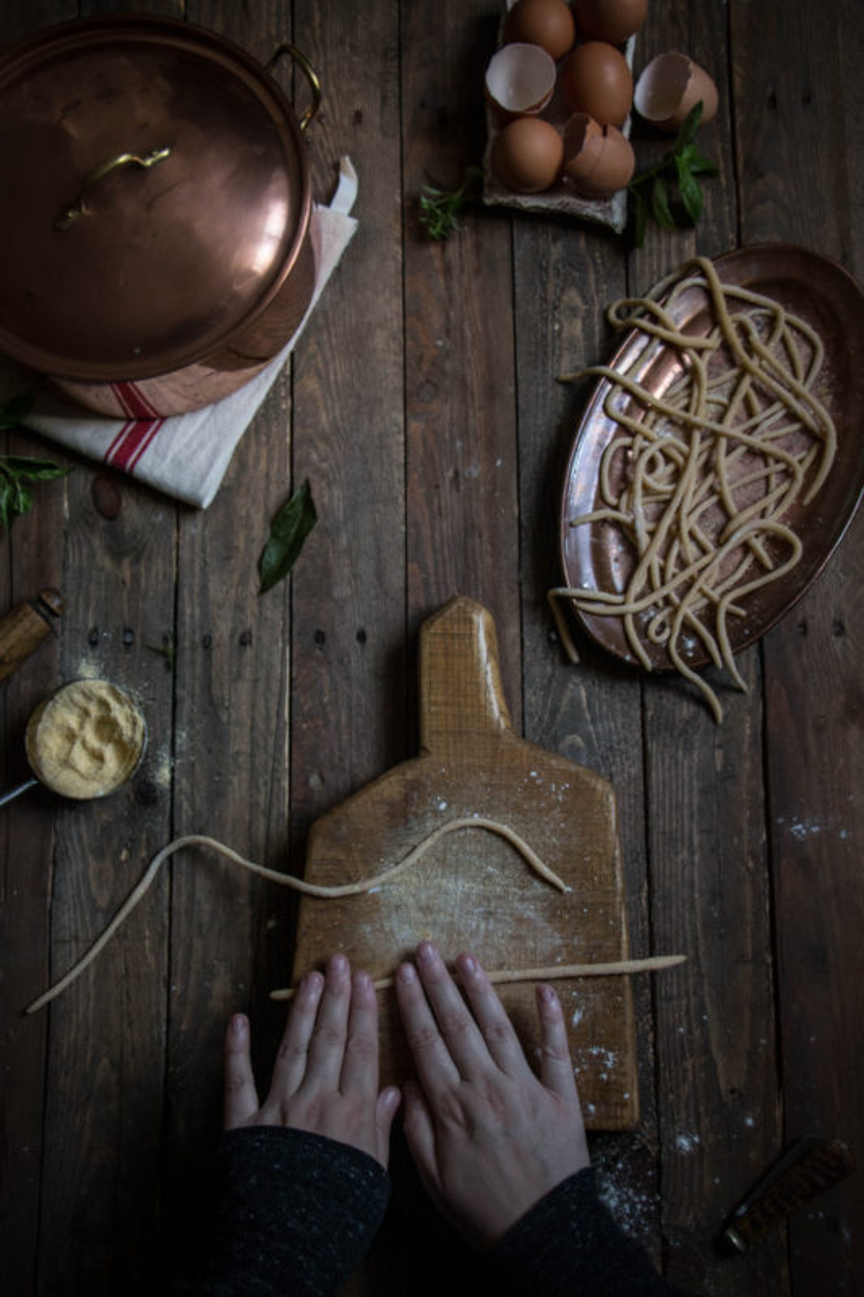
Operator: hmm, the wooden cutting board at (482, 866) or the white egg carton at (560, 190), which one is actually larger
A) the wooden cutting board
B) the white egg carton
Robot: A
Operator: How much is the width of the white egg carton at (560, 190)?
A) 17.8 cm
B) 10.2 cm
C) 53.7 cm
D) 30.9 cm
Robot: B
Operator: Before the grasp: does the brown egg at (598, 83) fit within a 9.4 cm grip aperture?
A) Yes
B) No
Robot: A
